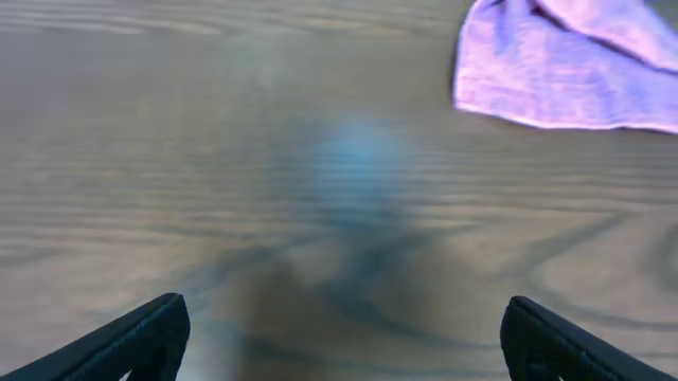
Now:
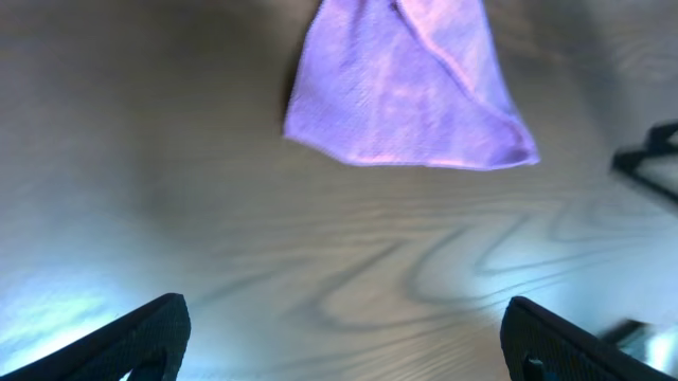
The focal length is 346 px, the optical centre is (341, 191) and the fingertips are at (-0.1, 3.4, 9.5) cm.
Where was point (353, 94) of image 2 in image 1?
[514, 74]
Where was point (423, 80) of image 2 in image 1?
[588, 60]
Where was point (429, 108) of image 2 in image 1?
[605, 79]
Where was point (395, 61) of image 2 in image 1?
[551, 50]
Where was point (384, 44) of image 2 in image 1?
[534, 39]
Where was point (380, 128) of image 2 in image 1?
[552, 100]
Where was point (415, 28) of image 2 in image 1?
[563, 19]
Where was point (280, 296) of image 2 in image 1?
[480, 256]
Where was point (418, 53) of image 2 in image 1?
[575, 42]
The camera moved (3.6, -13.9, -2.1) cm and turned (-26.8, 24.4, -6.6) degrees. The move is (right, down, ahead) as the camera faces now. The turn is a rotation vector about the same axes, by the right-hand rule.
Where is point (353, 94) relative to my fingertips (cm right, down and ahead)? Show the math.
In image 1: (514, 74)
Lens distortion: small
With the camera's turn undone = (514, 74) rotated by (26.8, -24.4, 6.6) degrees = (400, -106)
Disparity in y = -106 - 94 = -200 px
Pixels from centre = -106 - 191 = -297 px
Depth = (focal length × move down - pixels from centre × move ahead) / disparity = (346 × (-13.9) - (-297) × (-2.1)) / (-200) = (-4809.4 - 623.7) / (-200) = -5433.1 / (-200) = 27.2 cm
Right of the camera = (x - centre x) × depth / focal length = (353 - 341) × 27.2 / 346 = 0.9 cm
Down from the camera = (y - centre y) × depth / focal length = (94 - 191) × 27.2 / 346 = -7.6 cm
From the fingertips = (right, down, depth) - fingertips = (0.9, -7.6, 27.2) - (-0.1, 3.4, 9.5) = (1.0, -11.0, 17.7) cm
Between the fingers? no
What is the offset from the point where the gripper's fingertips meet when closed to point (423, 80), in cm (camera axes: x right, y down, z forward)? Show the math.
In image 1: (588, 60)
Lens distortion: small
With the camera's turn undone = (588, 60) rotated by (26.8, -24.4, 6.6) degrees = (469, -95)
Disparity in y = -95 - 80 = -175 px
Pixels from centre = -95 - 191 = -286 px
Depth = (focal length × move down - pixels from centre × move ahead) / disparity = (346 × (-13.9) - (-286) × (-2.1)) / (-175) = (-4809.4 - 600.6) / (-175) = -5410 / (-175) = 30.9 cm
Right of the camera = (x - centre x) × depth / focal length = (423 - 341) × 30.9 / 346 = 7.3 cm
Down from the camera = (y - centre y) × depth / focal length = (80 - 191) × 30.9 / 346 = -9.9 cm
From the fingertips = (right, down, depth) - fingertips = (7.3, -9.9, 30.9) - (-0.1, 3.4, 9.5) = (7.4, -13.3, 21.4) cm
Between the fingers? no
